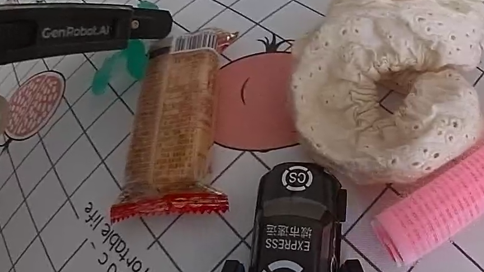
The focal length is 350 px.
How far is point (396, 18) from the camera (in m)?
0.120
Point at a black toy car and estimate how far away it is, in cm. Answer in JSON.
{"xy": [302, 203], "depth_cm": 11.4}
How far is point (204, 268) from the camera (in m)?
0.136
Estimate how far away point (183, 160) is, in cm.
13.4
